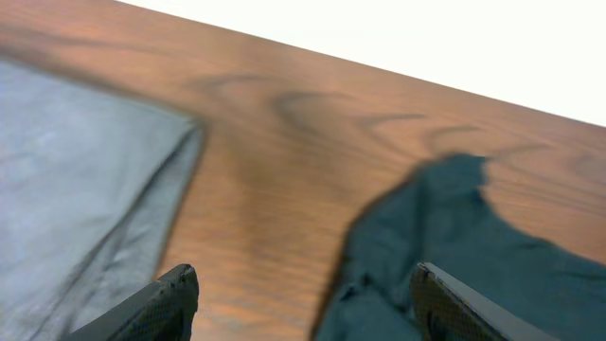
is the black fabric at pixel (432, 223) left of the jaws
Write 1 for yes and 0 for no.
0
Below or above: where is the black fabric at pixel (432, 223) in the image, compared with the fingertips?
above
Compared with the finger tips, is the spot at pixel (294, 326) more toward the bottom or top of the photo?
bottom
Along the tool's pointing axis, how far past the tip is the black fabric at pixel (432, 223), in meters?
0.212
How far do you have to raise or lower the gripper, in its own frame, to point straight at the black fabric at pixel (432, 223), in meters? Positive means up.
-0.131
